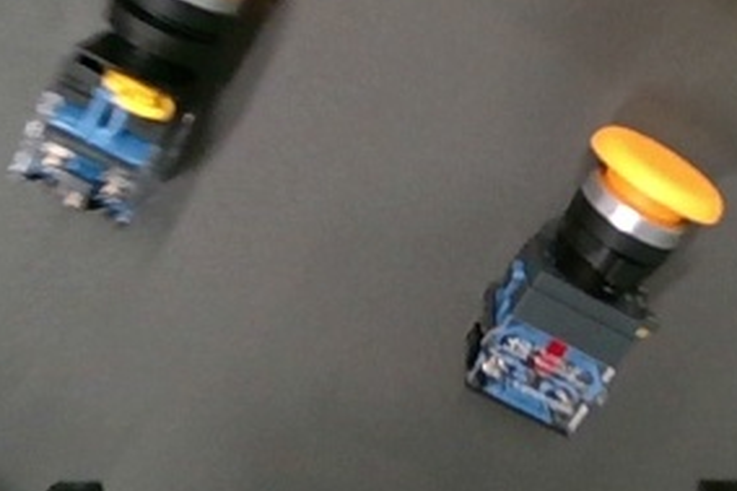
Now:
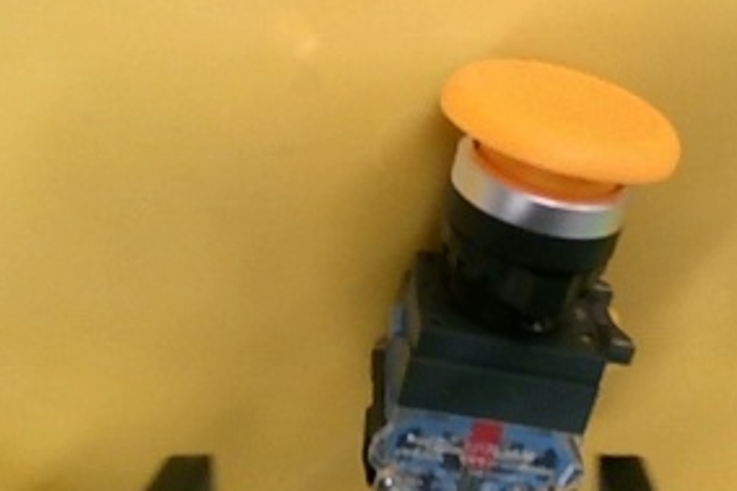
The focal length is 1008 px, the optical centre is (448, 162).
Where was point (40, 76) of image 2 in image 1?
out of view
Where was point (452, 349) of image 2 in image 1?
moved
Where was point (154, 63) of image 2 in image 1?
out of view
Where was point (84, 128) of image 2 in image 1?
out of view
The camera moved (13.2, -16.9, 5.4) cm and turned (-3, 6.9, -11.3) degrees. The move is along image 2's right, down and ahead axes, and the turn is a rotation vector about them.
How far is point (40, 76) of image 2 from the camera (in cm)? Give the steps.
Match in image 1: out of view, so can't triangulate
Depth by eye ≈ 16.9 cm
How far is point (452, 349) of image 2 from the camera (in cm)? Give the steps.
Match in image 1: it moved, so can't triangulate
Depth by eye ≈ 15.8 cm
